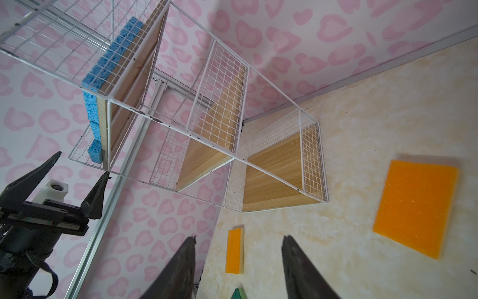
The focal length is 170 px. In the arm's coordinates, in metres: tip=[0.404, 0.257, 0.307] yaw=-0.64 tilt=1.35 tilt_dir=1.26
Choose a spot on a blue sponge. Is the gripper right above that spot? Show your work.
Blue sponge: pixel (95, 147)
Spot straight below the gripper: (416, 277)
Error right in the image ≈ -0.221 m
Error up in the image ≈ 0.163 m
Image right, in the arm's axes = (cos(yaw), sin(yaw)) = (cos(-0.64), sin(-0.64)) = (0.802, -0.597)
Image up, in the arm's axes = (-sin(yaw), cos(yaw)) = (0.597, 0.802)
Move = error right · image right + error up · image up = -0.221 · (0.802, -0.597) + 0.163 · (0.597, 0.802) = (-0.080, 0.263) m
New position = tip + move = (0.404, 0.257) + (-0.080, 0.263) = (0.324, 0.520) m
Length of the move = √((-0.080)² + 0.263²) = 0.275 m
Lined up (within 0.02 m)? 0.275 ≥ 0.02, so no
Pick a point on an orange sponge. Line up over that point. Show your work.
Orange sponge: pixel (414, 210)
Spot straight below the gripper: (416, 277)
Error right in the image ≈ 0.042 m
Error up in the image ≈ 0.067 m
Image right, in the arm's axes = (cos(yaw), sin(yaw)) = (cos(-0.64), sin(-0.64)) = (0.802, -0.597)
Image up, in the arm's axes = (-sin(yaw), cos(yaw)) = (0.597, 0.802)
Move = error right · image right + error up · image up = 0.042 · (0.802, -0.597) + 0.067 · (0.597, 0.802) = (0.074, 0.029) m
New position = tip + move = (0.404, 0.257) + (0.074, 0.029) = (0.478, 0.286) m
Length of the move = √(0.074² + 0.029²) = 0.079 m
Lined up before moving (within 0.02 m)? 0.079 ≥ 0.02, so no
